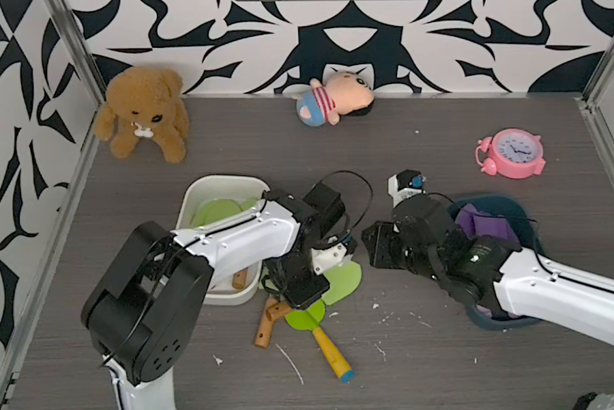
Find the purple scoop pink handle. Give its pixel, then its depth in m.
(470, 223), 0.957 m
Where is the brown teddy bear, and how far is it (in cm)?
(144, 102), 97.1 cm
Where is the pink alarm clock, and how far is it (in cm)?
(512, 152), 109.7 cm
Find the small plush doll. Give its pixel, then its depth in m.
(346, 93), 1.134 m
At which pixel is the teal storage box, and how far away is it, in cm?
(527, 232), 95.8 cm
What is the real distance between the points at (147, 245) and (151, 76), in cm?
56.6
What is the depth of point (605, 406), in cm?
62.4
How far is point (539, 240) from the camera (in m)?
0.92
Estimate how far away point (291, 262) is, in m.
0.63
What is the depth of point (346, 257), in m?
0.86
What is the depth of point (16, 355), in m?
0.90
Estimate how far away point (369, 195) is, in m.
0.77
